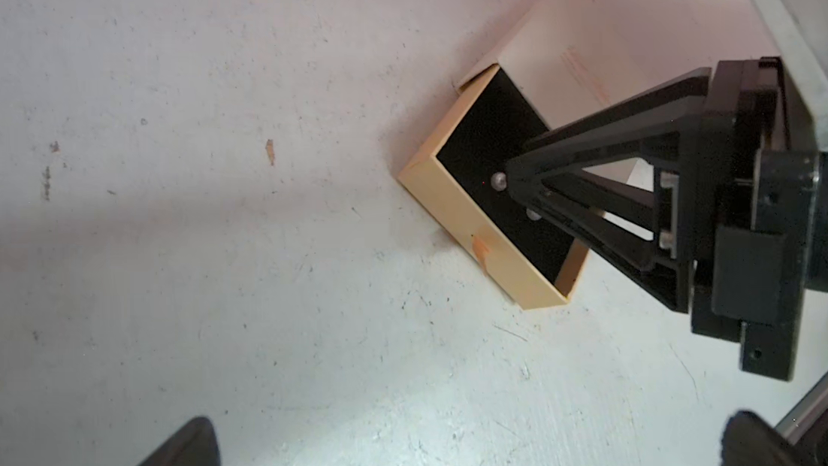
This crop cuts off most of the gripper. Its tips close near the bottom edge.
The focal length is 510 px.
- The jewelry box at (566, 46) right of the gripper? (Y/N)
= Y
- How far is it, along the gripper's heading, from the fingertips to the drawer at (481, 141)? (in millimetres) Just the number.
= 142
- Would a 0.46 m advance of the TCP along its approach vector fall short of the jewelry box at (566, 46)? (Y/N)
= N
